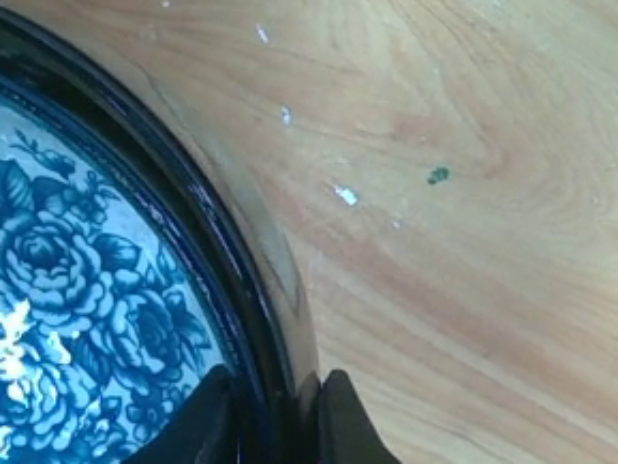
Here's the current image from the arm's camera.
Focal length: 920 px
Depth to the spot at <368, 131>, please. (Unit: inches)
9.5 inches.
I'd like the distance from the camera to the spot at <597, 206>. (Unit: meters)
Close to 0.255 meters.
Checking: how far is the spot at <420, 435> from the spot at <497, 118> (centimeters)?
The distance is about 9.1 centimeters.
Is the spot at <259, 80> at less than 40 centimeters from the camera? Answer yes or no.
Yes
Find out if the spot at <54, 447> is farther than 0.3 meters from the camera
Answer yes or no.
No
